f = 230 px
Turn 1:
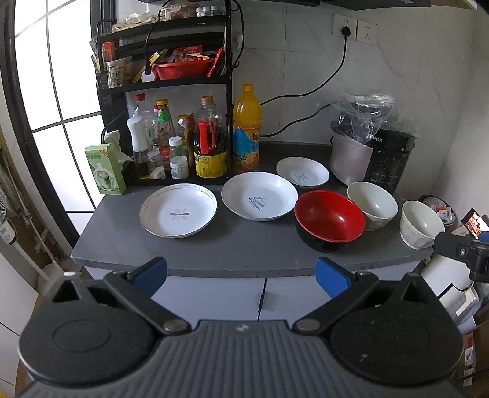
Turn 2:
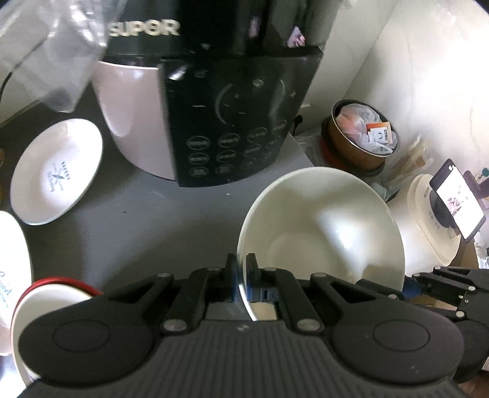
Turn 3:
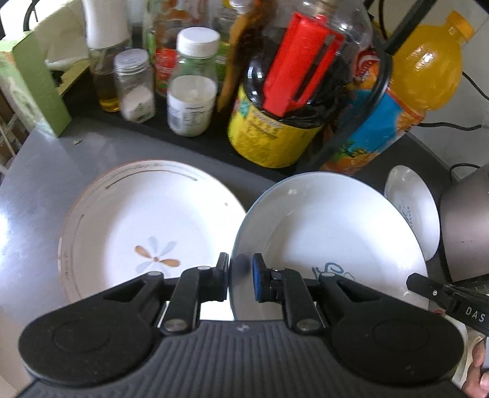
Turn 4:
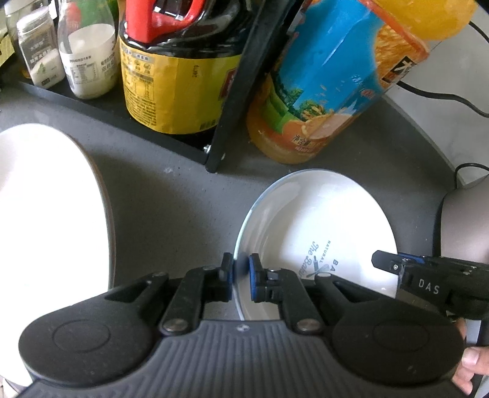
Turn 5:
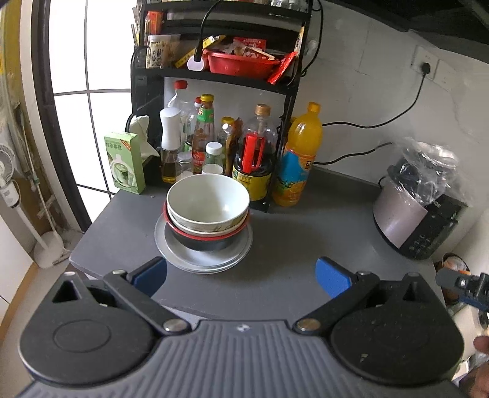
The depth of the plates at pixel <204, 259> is 440 mm.
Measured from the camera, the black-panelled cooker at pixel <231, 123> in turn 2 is 173 mm away.
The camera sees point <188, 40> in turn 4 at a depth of 97 mm.
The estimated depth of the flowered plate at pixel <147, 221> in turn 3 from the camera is 229 mm.
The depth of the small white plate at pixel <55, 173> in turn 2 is 255 mm.
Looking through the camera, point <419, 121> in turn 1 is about 728 mm away.
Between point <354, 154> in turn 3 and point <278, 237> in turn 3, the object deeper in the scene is point <354, 154> in turn 3.
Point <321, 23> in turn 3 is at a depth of 115 mm.
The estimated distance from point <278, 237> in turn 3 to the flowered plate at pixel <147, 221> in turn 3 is 139 mm.
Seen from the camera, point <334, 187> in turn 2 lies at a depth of 184 mm.
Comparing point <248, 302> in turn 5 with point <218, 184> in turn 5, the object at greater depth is point <218, 184> in turn 5.
